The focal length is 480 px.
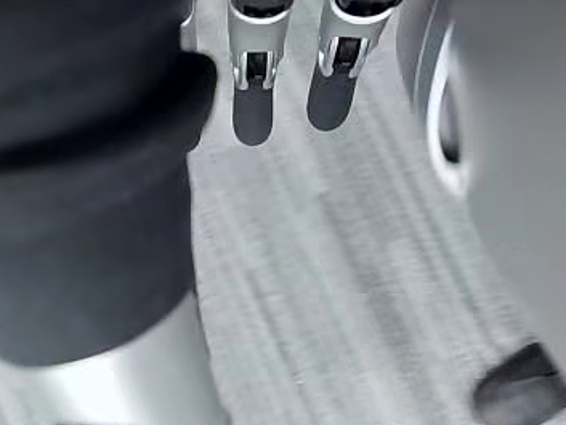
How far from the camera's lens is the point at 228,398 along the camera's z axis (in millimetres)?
609

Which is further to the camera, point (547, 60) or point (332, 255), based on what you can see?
point (332, 255)

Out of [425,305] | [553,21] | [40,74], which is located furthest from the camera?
[425,305]

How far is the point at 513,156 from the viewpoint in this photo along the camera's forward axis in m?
0.10

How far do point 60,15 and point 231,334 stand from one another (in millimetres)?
593

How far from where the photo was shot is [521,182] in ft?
0.33

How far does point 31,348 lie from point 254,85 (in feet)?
0.46

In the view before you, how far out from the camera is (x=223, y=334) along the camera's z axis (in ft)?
1.99

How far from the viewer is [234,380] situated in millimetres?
606

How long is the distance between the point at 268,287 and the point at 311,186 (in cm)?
13.2

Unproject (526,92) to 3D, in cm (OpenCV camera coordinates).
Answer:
(4.1, -2.0, 9.3)

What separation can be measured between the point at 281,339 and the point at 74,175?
572 millimetres

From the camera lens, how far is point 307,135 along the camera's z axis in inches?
22.45

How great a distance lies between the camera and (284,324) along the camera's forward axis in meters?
0.59

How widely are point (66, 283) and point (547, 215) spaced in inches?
3.45

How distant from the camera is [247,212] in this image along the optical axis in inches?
23.26

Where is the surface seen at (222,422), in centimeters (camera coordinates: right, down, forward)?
(-0.9, 3.3, 7.3)

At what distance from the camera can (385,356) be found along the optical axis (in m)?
0.56

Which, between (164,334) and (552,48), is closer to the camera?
(164,334)

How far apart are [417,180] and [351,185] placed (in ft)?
0.22

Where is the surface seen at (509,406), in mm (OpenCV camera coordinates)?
(229, 201, 538)

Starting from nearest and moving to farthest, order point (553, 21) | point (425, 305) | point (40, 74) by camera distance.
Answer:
point (40, 74) → point (553, 21) → point (425, 305)

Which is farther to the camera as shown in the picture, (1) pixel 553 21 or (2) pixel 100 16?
(1) pixel 553 21
